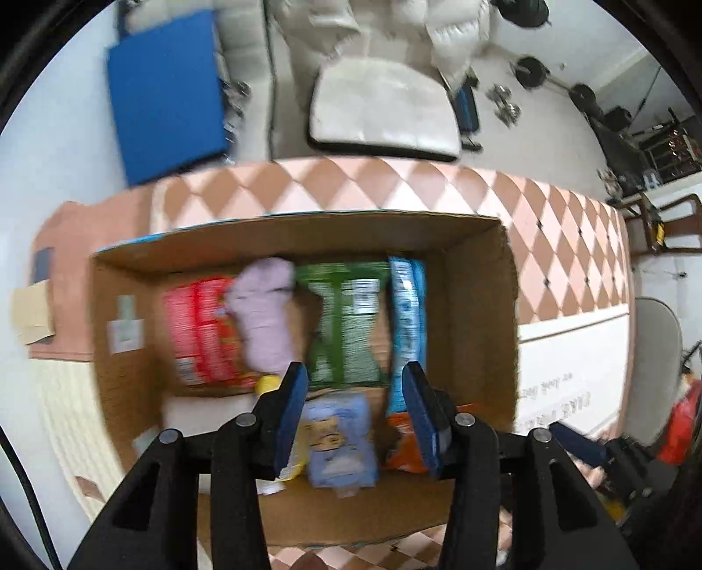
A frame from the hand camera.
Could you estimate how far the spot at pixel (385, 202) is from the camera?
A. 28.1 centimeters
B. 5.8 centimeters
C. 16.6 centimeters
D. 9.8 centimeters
A
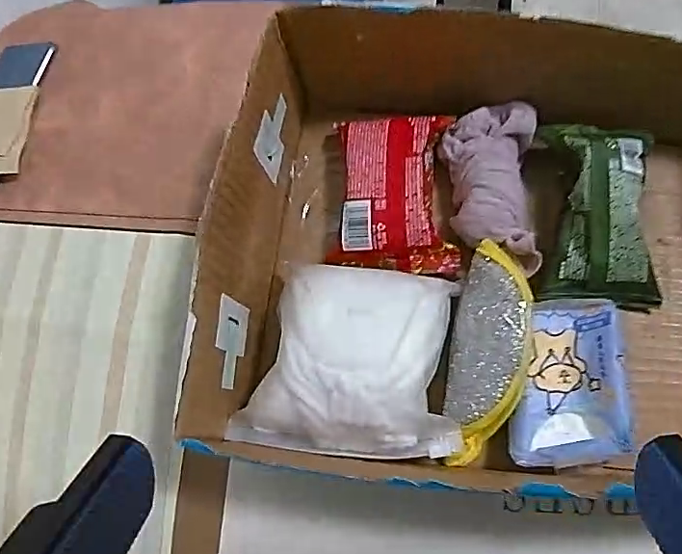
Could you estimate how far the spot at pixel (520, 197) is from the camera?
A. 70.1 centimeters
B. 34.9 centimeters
B
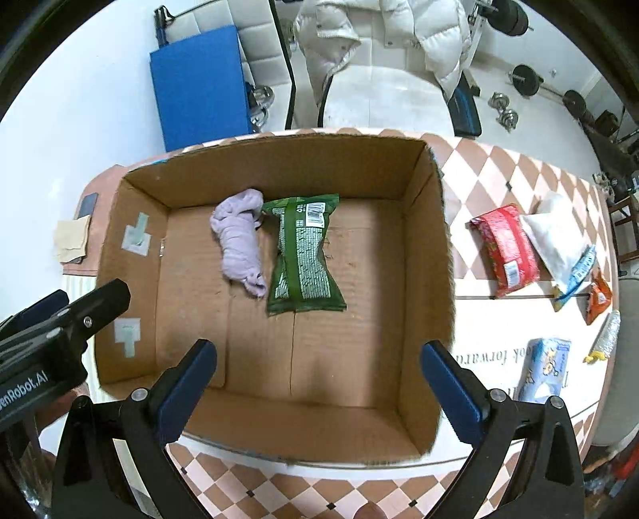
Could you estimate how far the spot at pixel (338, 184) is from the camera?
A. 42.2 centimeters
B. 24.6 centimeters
B
